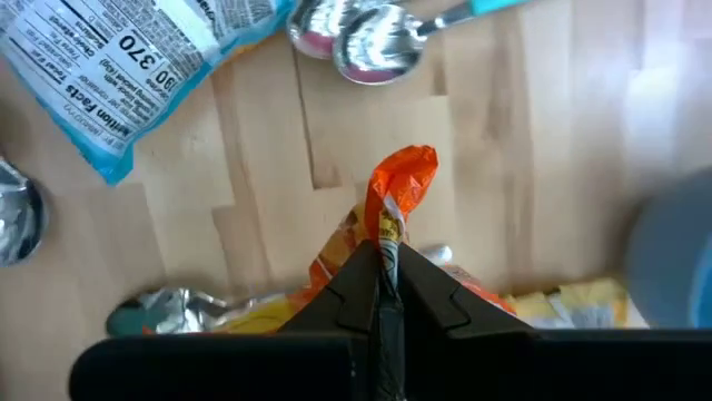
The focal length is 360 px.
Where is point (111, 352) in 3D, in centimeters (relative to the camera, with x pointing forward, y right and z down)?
(3.5, -2.4, 1.5)

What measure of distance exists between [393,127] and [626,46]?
17.5cm

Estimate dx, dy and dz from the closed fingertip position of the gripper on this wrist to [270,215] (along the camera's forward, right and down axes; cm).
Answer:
(9.9, -5.9, -1.1)

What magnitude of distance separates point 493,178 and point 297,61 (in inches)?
5.60

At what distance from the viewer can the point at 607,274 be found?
0.274 metres

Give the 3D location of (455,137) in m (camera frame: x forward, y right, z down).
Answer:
(0.226, 0.062, -0.040)

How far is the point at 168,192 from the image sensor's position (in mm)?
193

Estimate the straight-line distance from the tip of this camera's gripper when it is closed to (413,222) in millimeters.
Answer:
124

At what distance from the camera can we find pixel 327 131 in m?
0.208

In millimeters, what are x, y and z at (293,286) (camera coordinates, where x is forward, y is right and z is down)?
(220, -38, 51)

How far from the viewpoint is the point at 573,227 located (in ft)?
0.856

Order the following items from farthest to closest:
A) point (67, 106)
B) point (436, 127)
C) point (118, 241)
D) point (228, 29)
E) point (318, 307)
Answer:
point (436, 127)
point (118, 241)
point (228, 29)
point (67, 106)
point (318, 307)

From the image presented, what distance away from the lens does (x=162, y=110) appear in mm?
150

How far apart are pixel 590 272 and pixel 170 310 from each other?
288 millimetres

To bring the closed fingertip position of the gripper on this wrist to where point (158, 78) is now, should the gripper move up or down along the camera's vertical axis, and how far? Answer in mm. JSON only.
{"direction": "up", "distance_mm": 67}

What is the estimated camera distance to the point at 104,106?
13.5 cm

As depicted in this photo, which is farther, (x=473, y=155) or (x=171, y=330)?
(x=473, y=155)

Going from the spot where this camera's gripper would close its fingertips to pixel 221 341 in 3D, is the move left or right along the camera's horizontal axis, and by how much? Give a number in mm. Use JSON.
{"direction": "left", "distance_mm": 24}

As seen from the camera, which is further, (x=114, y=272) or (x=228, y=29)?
(x=114, y=272)

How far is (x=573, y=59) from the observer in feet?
0.774

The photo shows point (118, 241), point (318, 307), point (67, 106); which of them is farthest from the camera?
point (118, 241)

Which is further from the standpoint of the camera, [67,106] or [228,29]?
[228,29]

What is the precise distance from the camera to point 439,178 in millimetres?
229

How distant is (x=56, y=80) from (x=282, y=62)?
0.100 m

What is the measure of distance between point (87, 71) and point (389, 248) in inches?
4.94

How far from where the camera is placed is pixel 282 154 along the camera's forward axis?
0.204 m

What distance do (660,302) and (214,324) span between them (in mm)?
267
